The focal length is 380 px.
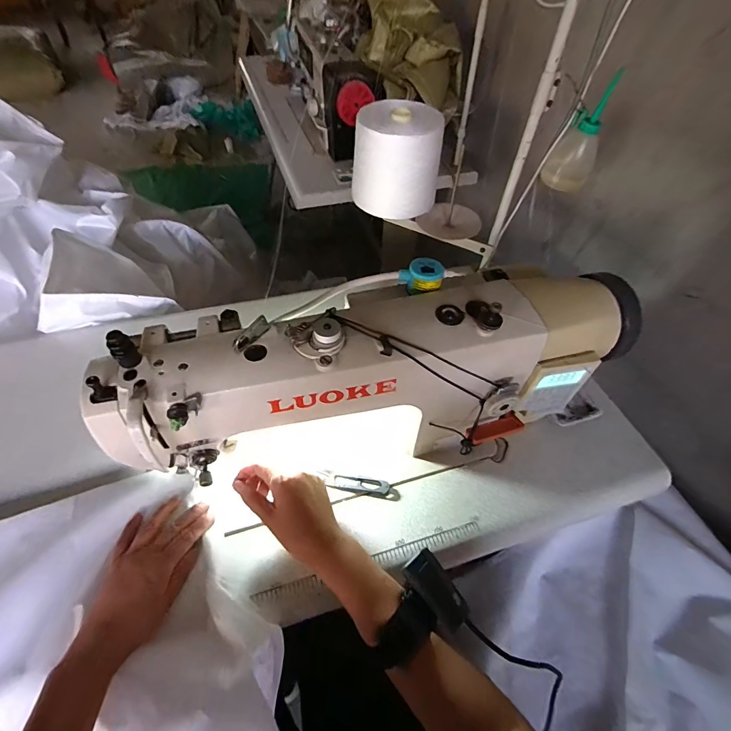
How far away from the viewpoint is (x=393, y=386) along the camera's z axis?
1.286ft

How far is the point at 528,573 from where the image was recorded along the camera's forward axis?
64.2 cm

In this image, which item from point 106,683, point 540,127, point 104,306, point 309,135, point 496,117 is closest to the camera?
point 106,683

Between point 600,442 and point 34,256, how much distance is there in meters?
1.120

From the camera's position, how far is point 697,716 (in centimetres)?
52.4

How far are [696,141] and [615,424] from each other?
0.510 m

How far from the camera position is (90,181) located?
1140mm

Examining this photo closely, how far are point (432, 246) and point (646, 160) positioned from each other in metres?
0.719

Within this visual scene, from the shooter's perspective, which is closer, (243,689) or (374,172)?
(243,689)

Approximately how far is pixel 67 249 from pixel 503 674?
107.5 centimetres

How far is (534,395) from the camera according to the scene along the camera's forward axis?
1.586 ft

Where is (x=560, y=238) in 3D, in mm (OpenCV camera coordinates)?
(502, -326, 990)

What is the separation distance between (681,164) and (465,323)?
0.624 m

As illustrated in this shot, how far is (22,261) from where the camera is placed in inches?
30.55

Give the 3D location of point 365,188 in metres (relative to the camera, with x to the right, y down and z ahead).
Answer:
(0.001, -0.345, 0.749)

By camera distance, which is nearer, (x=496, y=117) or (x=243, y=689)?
(x=243, y=689)

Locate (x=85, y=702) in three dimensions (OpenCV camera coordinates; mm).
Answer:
(-246, 297, 335)

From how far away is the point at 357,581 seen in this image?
374 mm

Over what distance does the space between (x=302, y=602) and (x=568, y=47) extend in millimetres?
786

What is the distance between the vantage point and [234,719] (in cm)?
35.5

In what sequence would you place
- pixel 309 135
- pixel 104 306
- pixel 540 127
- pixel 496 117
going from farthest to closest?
1. pixel 309 135
2. pixel 496 117
3. pixel 104 306
4. pixel 540 127

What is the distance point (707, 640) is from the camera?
2.257 feet

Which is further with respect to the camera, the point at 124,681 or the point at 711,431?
the point at 711,431
